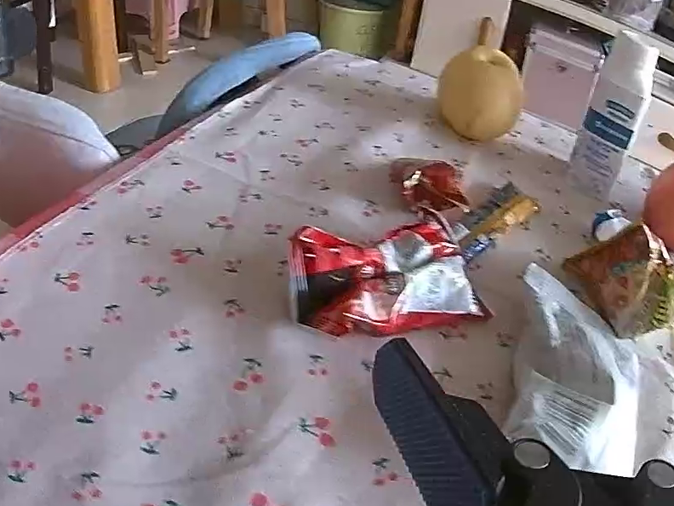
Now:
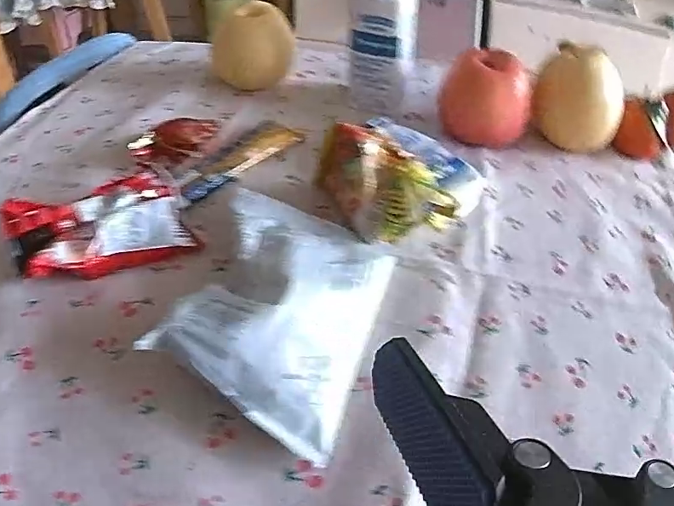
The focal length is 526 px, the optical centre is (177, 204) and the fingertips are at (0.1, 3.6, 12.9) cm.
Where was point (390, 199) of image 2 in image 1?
[656, 303]
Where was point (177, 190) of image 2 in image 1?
[457, 247]
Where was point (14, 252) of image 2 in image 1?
[296, 291]
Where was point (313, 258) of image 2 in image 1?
[607, 354]
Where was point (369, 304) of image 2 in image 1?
[635, 402]
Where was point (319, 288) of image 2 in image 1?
[624, 388]
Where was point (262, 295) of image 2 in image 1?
[593, 391]
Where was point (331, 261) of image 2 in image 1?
[615, 357]
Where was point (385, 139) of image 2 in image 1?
[656, 243]
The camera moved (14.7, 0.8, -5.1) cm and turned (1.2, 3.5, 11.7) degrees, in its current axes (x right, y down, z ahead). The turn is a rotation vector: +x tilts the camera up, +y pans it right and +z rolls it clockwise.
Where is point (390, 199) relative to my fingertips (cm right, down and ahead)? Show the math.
Match in image 1: (656, 303)
Lens distortion: too large to triangulate
Estimated depth ≈ 26.1 cm
Right of the camera ≈ 11.2 cm
Down from the camera ≈ -0.3 cm
From the fingertips = (right, down, depth) - fingertips = (11.2, -0.3, 26.1) - (0.1, 3.6, 12.9) = (11.1, -3.9, 13.2) cm
If I closed now, would that point be between the fingertips? no
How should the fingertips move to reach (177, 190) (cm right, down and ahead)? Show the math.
Match in image 1: (457, 247)
Lens distortion: too large to triangulate
Estimated depth ≈ 33.6 cm
Right of the camera = (x - centre x) · depth / focal length = (177 - 177) · 33.6 / 526 = 0.0 cm
Down from the camera = (y - centre y) · depth / focal length = (190 - 204) · 33.6 / 526 = -0.9 cm
From the fingertips = (right, down, depth) - fingertips = (0.0, -0.9, 33.6) - (0.1, 3.6, 12.9) = (-0.1, -4.5, 20.7) cm
If I closed now, would that point be between the fingertips? no
